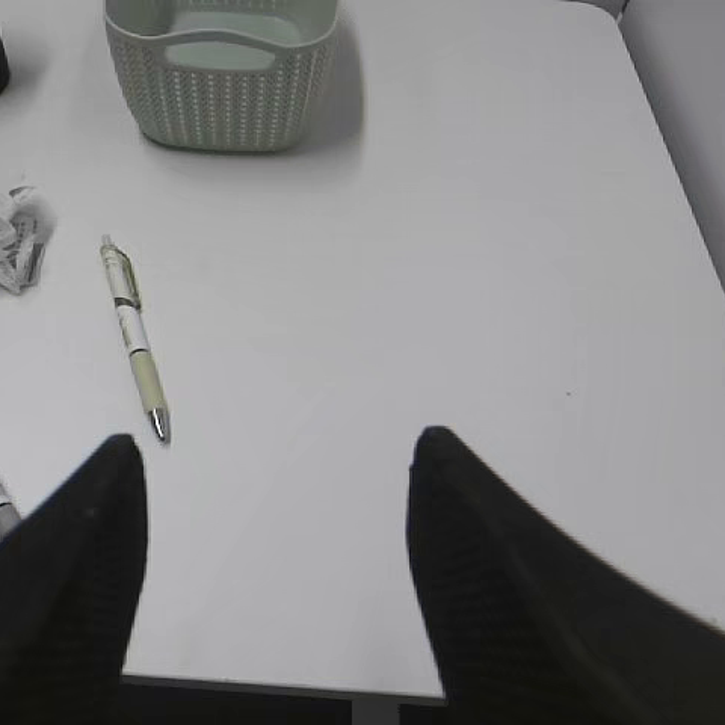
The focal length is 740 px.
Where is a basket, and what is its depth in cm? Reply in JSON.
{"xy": [219, 77], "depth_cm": 44.8}
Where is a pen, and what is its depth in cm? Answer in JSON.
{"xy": [133, 337], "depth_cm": 40.5}
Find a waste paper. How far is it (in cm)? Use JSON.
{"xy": [5, 243], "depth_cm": 43.9}
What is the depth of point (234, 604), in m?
0.333
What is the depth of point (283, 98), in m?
0.468
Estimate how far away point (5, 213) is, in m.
0.447
